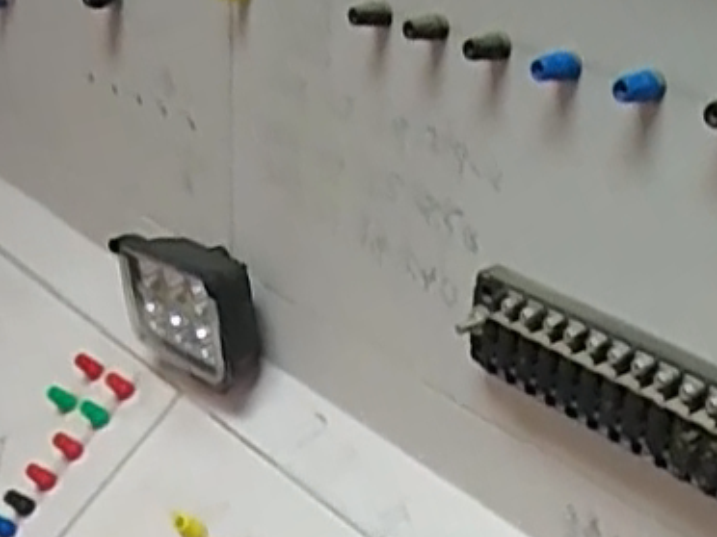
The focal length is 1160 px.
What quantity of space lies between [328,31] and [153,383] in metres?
0.29

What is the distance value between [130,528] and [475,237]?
0.31 m

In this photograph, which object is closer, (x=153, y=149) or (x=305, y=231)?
(x=305, y=231)

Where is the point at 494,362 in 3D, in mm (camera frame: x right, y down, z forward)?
(64, 45, 547)

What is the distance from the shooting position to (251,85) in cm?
71.7

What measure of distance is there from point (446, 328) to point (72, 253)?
1.420 ft

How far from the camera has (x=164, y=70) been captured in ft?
2.37

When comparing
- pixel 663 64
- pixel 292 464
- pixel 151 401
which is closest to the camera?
pixel 663 64

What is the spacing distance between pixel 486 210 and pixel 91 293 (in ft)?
1.40

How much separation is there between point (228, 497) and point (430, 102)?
0.28 meters

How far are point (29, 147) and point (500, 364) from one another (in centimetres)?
58.5

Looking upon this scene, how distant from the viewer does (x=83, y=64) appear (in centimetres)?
83.3

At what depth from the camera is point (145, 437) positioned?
760 mm

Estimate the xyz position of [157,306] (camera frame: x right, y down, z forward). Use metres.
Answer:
(-0.129, 0.025, 0.746)

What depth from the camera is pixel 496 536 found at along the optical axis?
1.913 ft

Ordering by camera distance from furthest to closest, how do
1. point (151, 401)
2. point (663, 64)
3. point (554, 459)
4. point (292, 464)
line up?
1. point (151, 401)
2. point (292, 464)
3. point (554, 459)
4. point (663, 64)

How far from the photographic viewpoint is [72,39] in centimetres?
83.5

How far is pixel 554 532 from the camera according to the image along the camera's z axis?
0.56m

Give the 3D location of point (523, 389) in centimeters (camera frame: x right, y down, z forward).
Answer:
(7.6, 5.6, 53.5)

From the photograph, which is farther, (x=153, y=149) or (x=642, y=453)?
(x=153, y=149)

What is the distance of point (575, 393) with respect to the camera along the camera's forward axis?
50.3 cm

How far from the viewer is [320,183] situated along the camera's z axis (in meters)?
0.67

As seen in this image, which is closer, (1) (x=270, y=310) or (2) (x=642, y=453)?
(2) (x=642, y=453)
